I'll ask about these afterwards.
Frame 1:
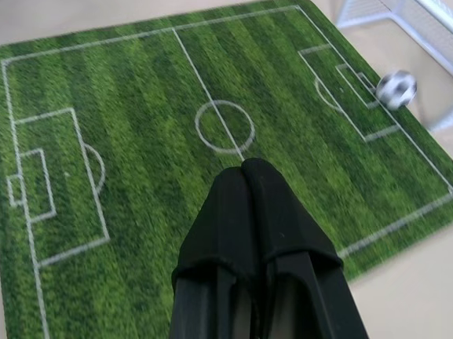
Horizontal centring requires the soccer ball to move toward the left.
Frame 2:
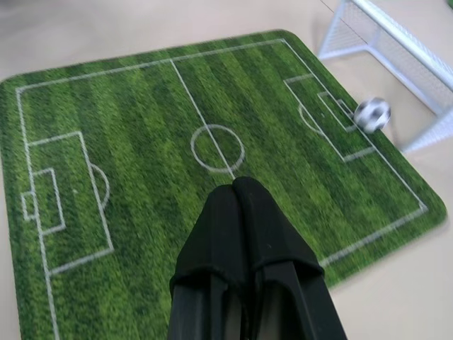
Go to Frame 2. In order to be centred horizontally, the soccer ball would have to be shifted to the left.
